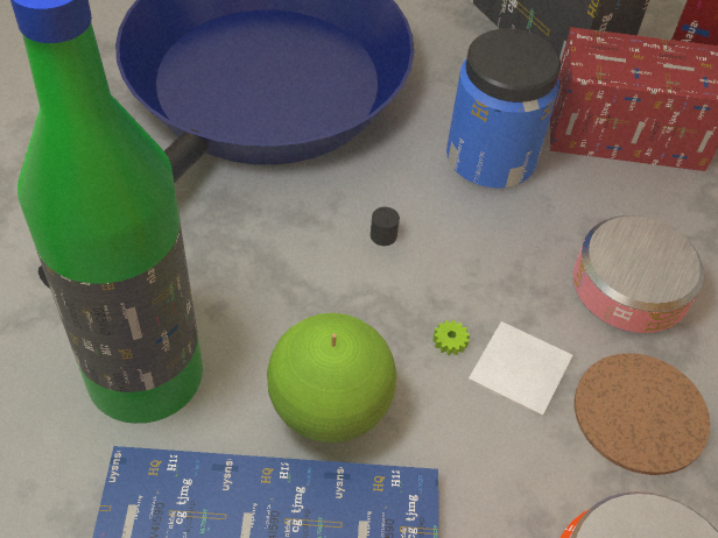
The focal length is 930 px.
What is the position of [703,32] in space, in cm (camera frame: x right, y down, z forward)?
(27.5, -18.9, 74.6)

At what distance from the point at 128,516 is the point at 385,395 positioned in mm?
165

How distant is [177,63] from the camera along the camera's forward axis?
793mm

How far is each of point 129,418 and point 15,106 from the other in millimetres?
315

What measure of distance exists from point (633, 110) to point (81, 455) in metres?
0.469

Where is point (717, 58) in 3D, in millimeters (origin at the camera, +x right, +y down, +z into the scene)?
(277, -163, 722)

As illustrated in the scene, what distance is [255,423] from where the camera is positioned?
1.954ft

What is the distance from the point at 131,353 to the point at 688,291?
0.369 m

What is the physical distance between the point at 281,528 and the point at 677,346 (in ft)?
0.992

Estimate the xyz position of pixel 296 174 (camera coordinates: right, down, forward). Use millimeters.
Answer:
(-49, -74, 728)

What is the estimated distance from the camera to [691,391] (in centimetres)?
62.2

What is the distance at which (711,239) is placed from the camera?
70.9 cm

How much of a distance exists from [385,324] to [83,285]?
0.236 meters

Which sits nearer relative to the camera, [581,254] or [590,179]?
[581,254]

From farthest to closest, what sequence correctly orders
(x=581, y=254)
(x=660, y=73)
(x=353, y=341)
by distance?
(x=660, y=73) > (x=581, y=254) > (x=353, y=341)

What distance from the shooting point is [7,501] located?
0.556 meters

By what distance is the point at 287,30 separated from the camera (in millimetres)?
826

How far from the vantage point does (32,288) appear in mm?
650

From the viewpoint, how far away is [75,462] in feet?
1.879

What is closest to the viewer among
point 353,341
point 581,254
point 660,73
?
point 353,341

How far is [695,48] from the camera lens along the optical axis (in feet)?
2.390

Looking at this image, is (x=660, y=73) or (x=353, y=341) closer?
(x=353, y=341)
